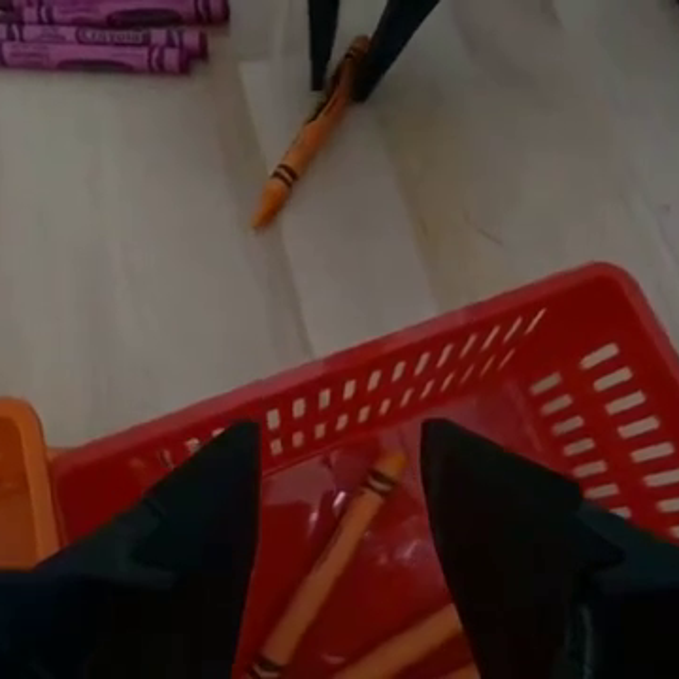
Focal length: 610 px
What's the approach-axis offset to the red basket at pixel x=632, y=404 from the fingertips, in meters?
about 0.05 m
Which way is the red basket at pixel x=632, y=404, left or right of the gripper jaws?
right
